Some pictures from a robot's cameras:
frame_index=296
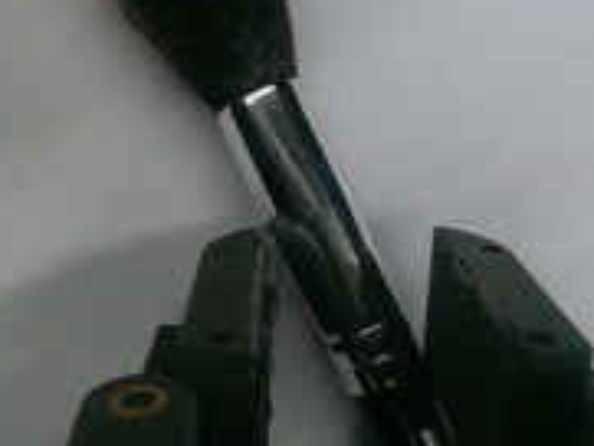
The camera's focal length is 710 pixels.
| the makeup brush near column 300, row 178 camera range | 8.8cm. |
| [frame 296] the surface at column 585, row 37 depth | 11.7cm. |
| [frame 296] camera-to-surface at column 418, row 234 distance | 11.1cm. |
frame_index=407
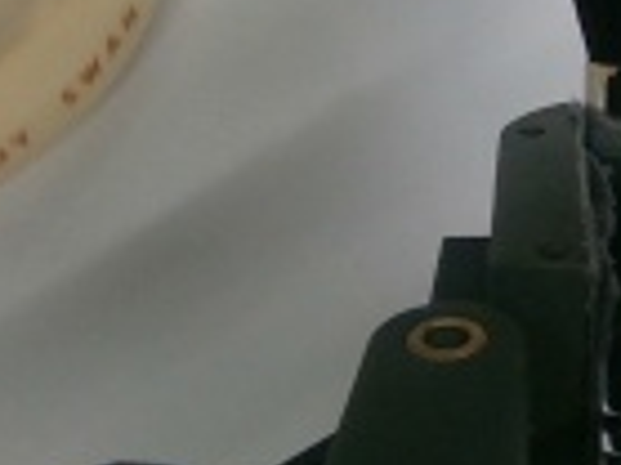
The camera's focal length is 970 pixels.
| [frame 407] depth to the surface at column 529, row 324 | 7.6cm. |
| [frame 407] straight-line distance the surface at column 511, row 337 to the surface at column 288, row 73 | 10.1cm. |
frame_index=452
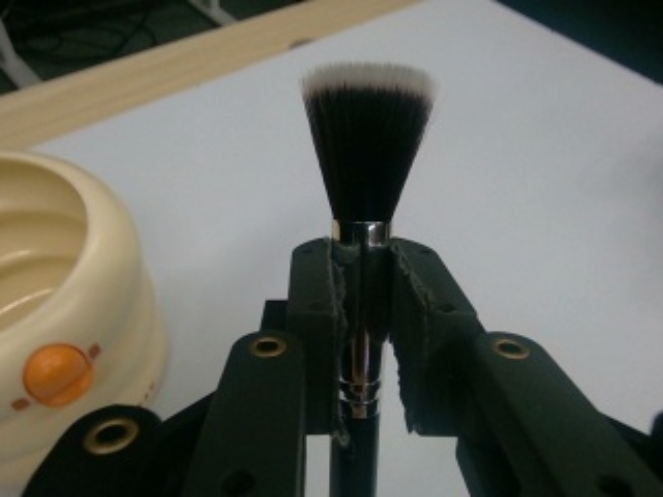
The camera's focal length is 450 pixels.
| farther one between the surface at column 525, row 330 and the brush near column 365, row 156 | The surface at column 525, row 330. |
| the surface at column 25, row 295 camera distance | 21.2cm. |
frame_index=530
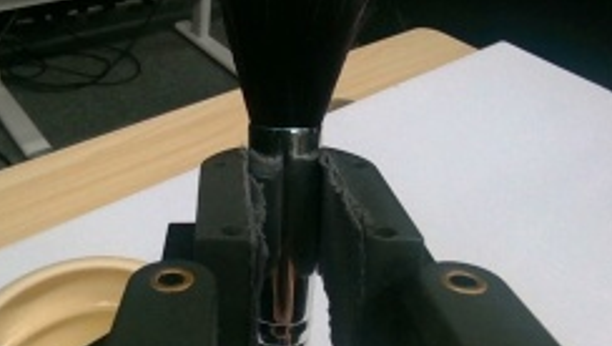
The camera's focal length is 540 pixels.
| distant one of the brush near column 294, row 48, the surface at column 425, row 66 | The surface at column 425, row 66. |
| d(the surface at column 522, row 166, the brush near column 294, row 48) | 41.5cm. |
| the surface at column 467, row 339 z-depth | 6.4cm. |
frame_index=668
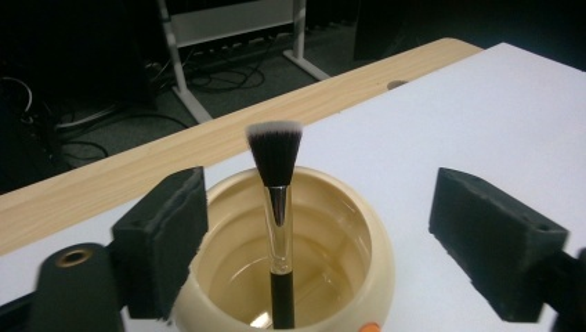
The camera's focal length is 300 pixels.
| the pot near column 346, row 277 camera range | 18.2cm. |
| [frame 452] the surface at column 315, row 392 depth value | 7.9cm. |
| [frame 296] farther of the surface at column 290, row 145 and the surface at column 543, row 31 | The surface at column 543, row 31. |
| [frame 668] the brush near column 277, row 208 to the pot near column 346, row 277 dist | 7.1cm. |
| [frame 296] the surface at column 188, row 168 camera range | 10.8cm. |
